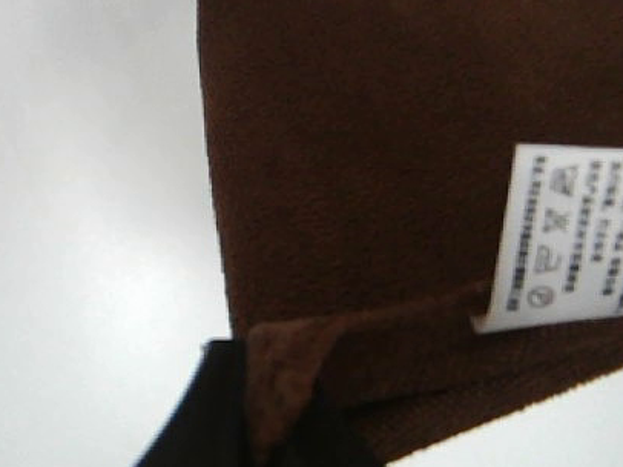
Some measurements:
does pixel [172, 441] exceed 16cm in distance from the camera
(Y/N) N
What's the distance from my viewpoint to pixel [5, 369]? 33.5cm
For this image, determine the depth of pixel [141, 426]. 34.6cm
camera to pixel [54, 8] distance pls 32.0cm
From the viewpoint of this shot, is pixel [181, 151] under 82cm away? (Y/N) Y
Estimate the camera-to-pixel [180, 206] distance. 33.6cm
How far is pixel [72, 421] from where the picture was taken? 34.2cm
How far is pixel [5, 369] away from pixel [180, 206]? 10.7cm
